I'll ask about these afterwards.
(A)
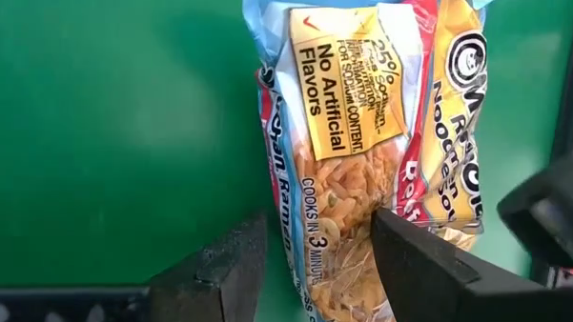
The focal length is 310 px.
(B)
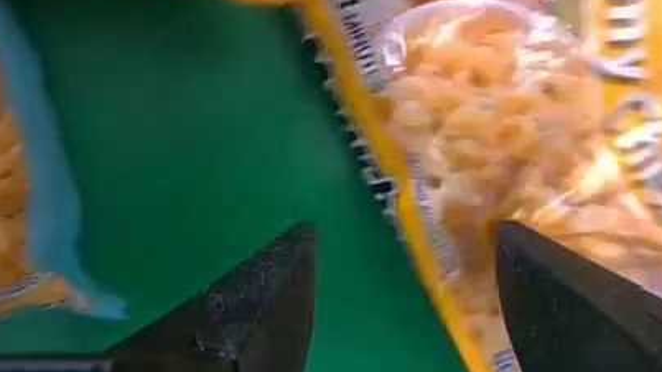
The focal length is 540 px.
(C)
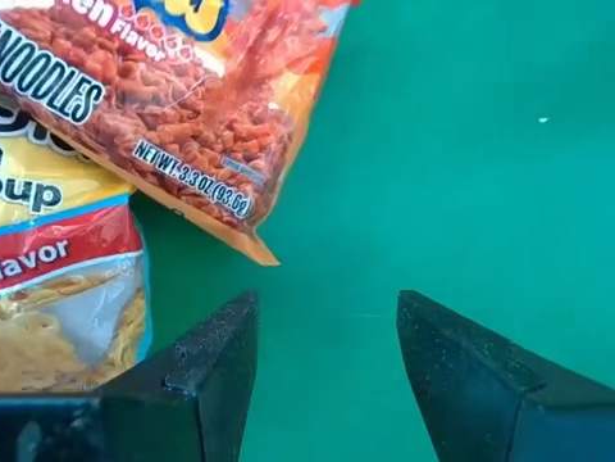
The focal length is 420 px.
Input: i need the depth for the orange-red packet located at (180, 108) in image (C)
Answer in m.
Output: 0.124
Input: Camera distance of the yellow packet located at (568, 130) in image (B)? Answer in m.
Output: 0.102
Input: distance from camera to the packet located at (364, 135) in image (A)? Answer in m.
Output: 0.089
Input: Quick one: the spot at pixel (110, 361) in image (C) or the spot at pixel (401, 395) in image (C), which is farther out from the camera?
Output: spot at pixel (401, 395) in image (C)
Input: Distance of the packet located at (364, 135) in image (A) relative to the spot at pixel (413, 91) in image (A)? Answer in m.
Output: 0.023
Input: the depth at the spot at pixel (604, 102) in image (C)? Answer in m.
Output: 0.243
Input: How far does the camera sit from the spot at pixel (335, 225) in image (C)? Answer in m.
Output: 0.183
